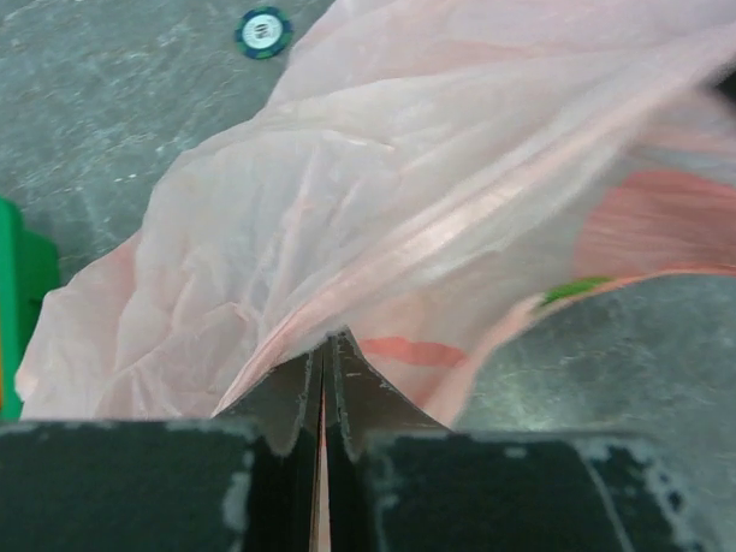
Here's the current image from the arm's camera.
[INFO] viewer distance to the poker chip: 14.2 in.
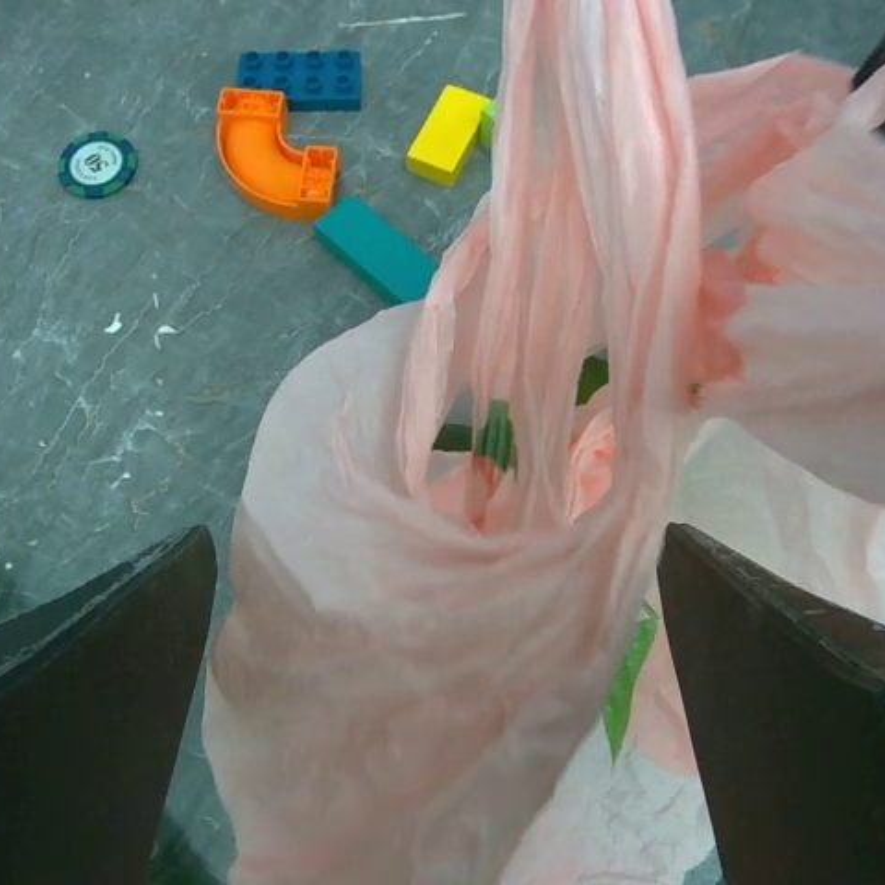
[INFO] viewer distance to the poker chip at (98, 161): 15.9 in.
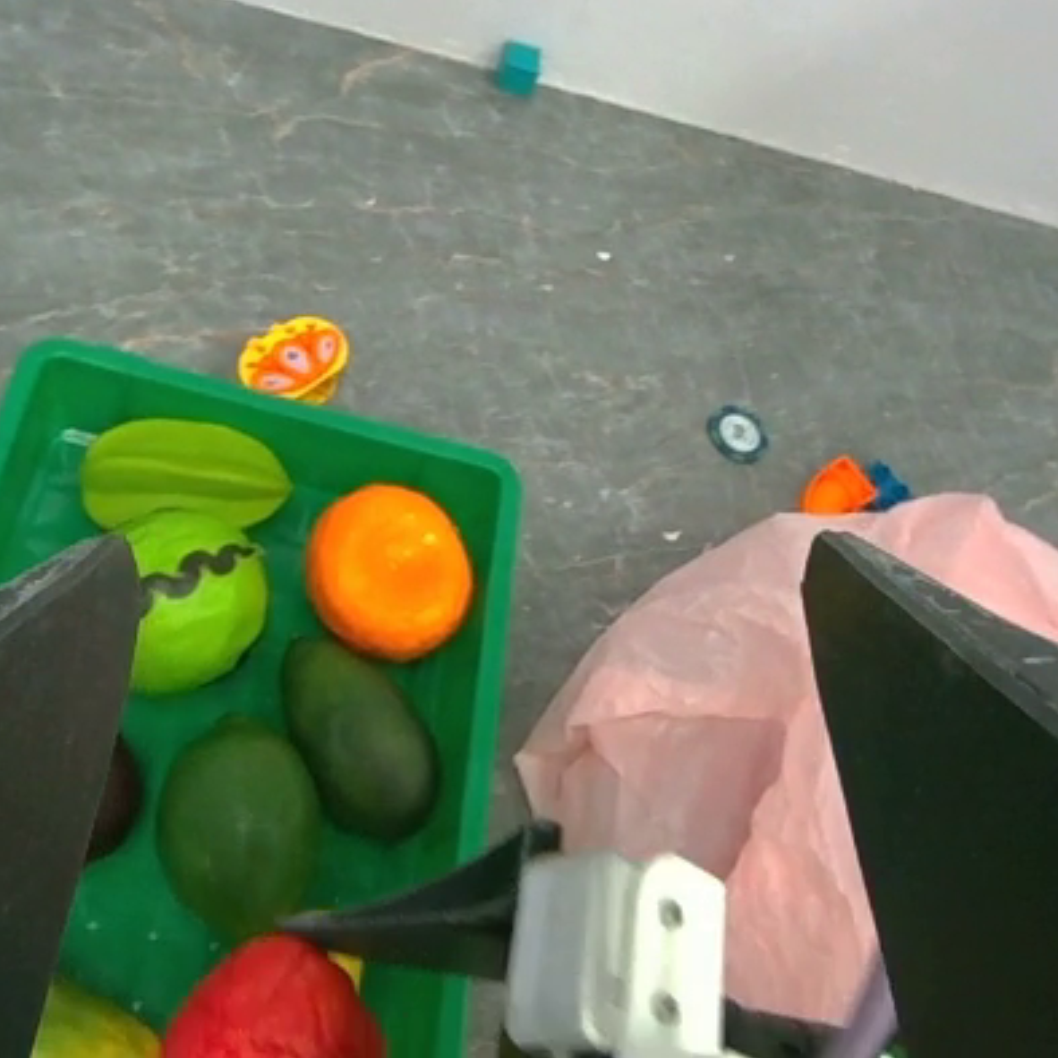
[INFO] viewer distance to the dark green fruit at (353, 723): 19.8 in.
